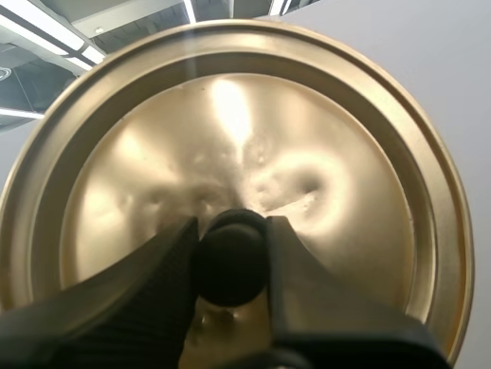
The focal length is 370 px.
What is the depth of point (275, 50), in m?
0.136
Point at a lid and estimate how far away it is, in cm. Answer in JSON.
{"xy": [209, 118], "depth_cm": 13.9}
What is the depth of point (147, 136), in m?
0.138
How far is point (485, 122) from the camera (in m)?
0.395
